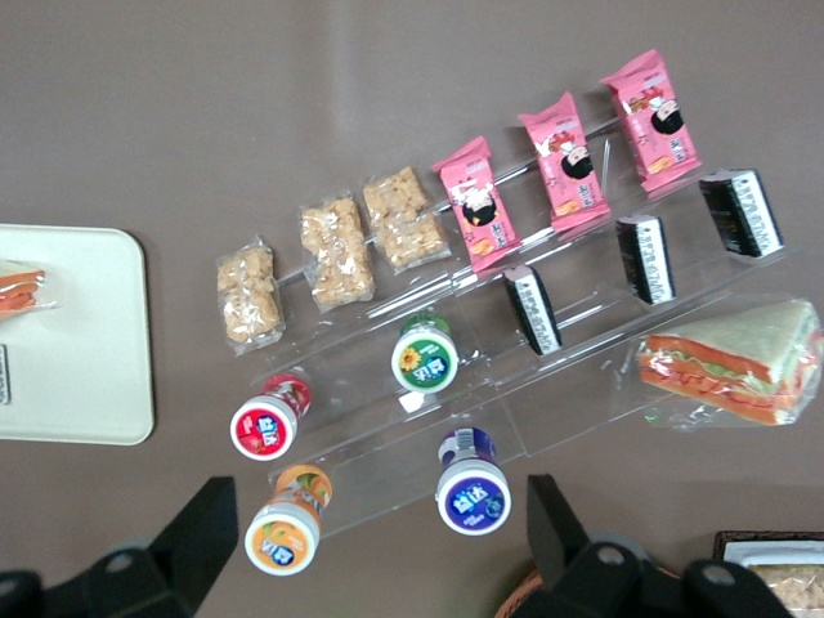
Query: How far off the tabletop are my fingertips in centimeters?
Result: The drop is 42.8 cm.
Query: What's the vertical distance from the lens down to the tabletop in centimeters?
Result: It's 57.0 cm up.
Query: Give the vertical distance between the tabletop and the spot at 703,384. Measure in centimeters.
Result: Its height is 20.7 cm.
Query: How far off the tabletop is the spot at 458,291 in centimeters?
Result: It's 0.0 cm up.
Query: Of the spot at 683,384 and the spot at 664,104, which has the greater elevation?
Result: The spot at 683,384 is higher.
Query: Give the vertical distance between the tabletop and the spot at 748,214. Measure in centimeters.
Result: It's 14.1 cm up.
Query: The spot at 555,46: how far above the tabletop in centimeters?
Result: It's 0.0 cm up.
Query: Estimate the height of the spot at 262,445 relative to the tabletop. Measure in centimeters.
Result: Its height is 16.9 cm.
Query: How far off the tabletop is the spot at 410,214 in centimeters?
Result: It's 3.7 cm up.
